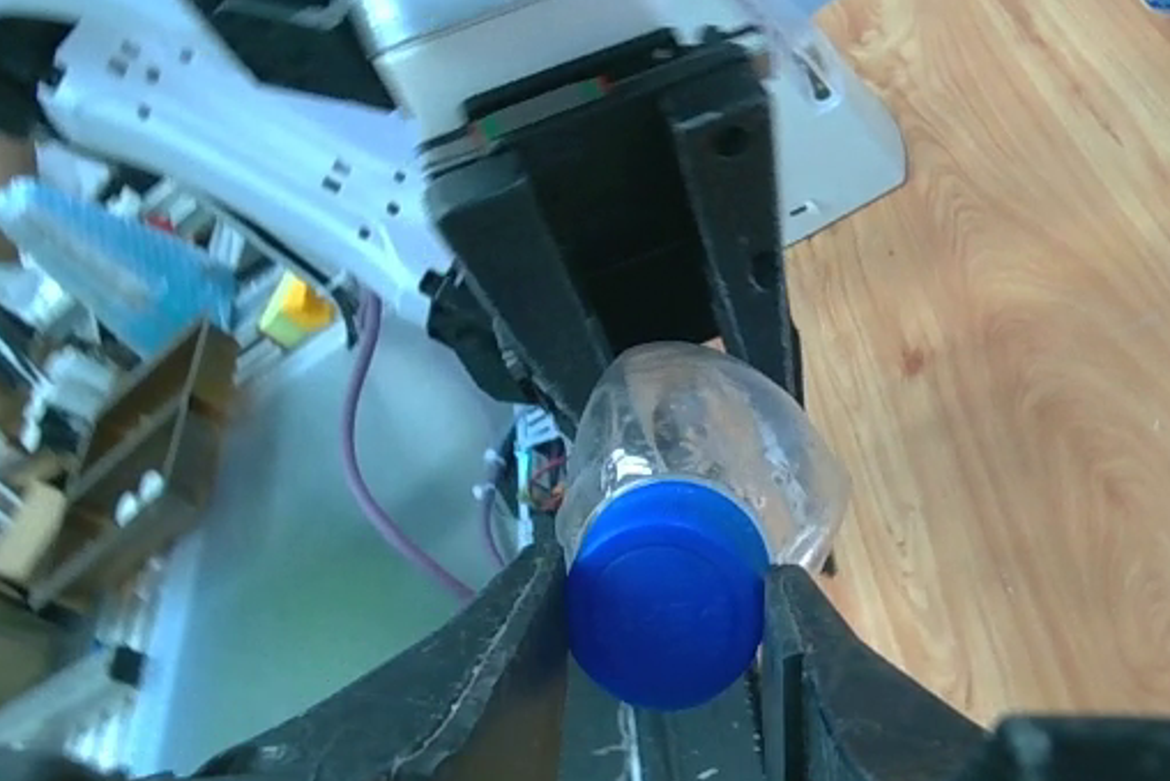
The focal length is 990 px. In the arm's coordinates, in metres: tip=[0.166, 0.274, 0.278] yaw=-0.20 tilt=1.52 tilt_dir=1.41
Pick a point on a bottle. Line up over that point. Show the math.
Bottle: at (657, 620)
Where the gripper would land: (667, 574)
Gap right in the picture ≈ 0.003 m
Gap up in the picture ≈ -0.012 m
Picture right, in the arm's axes = (cos(yaw), sin(yaw)) = (cos(-0.20), sin(-0.20)) = (0.980, -0.199)
Picture up, in the arm's axes = (-sin(yaw), cos(yaw)) = (0.199, 0.980)
Move = gap right * picture right + gap up * picture up = 0.003 * (0.980, -0.199) + (-0.012) * (0.199, 0.980) = (0.001, -0.012) m
Target = tip + move = (0.166, 0.274) + (0.001, -0.012) = (0.167, 0.262) m
Distance to move = sqrt(0.001^2 + (-0.012)^2) = 0.012 m
Lined up before moving (within 0.02 m)? 0.012 < 0.02, so yes
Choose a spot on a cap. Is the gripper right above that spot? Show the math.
Cap: at (671, 563)
Where the gripper would land: (667, 574)
Gap right in the picture ≈ 0.008 m
Gap up in the picture ≈ -0.005 m
Picture right, in the arm's axes = (cos(yaw), sin(yaw)) = (cos(-0.20), sin(-0.20)) = (0.980, -0.199)
Picture up, in the arm's axes = (-sin(yaw), cos(yaw)) = (0.199, 0.980)
Move = gap right * picture right + gap up * picture up = 0.008 * (0.980, -0.199) + (-0.005) * (0.199, 0.980) = (0.007, -0.006) m
Target = tip + move = (0.166, 0.274) + (0.007, -0.006) = (0.173, 0.268) m
Distance to move = sqrt(0.007^2 + (-0.006)^2) = 0.009 m
Lined up (within 0.02 m)? 0.009 < 0.02, so yes
